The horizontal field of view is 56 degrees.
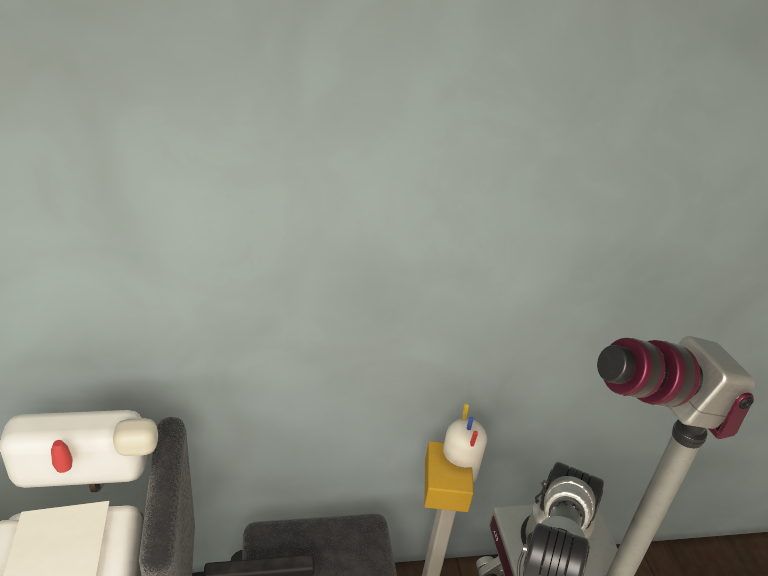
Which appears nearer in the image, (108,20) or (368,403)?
(108,20)

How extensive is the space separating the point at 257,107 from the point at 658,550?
96.74 inches

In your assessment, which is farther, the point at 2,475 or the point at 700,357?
the point at 2,475

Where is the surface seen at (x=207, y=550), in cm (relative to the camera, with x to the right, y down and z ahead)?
(-63.1, 93.8, 258.6)

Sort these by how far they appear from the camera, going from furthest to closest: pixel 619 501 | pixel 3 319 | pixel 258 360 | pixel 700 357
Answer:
pixel 619 501, pixel 258 360, pixel 3 319, pixel 700 357

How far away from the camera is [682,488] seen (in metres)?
2.810

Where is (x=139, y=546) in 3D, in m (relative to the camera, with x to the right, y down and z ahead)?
(-0.580, 0.613, 1.716)

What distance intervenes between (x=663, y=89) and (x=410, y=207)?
2.217 feet

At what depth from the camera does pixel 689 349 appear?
4.057 ft

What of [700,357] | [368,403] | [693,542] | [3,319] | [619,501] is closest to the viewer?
[700,357]

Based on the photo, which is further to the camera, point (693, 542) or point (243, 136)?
point (693, 542)

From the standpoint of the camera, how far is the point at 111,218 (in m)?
1.738

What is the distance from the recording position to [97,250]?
5.854ft

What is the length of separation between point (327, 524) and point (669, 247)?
132.7 centimetres

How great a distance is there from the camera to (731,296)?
221.7 cm

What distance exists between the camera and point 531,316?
2140 millimetres

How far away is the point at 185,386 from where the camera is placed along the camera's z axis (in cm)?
209.8

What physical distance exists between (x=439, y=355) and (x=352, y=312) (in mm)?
326

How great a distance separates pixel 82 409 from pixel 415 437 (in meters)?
1.029

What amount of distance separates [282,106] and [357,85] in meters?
0.176

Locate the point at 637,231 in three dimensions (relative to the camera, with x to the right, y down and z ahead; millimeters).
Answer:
(703, -157, 2007)

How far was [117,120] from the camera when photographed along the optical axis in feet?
5.235

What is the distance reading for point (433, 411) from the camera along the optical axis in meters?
2.325
